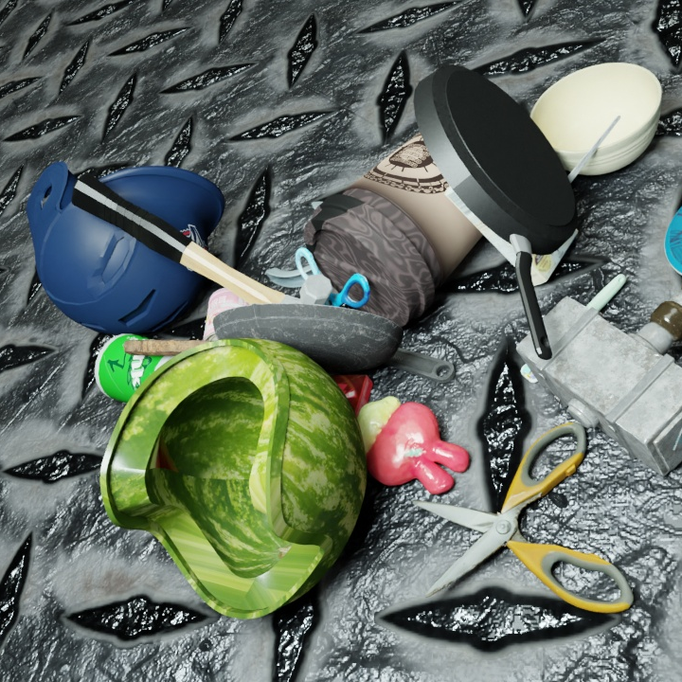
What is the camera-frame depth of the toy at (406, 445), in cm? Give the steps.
Edges: (366, 454), (469, 454)
True size parallel to the image plane: about 10.7 cm
Apparent size = 469 - 366 = 103 px
Focal length: about 870 px
Depth = focal length * true size / apparent size = 870 * 10.7 / 103 = 90.4 cm
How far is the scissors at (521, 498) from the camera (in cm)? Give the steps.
Edges: (428, 593), (633, 593)
True size parallel to the image plane: about 18.9 cm
Apparent size = 633 - 428 = 205 px
Depth = focal length * true size / apparent size = 870 * 18.9 / 205 = 80.2 cm
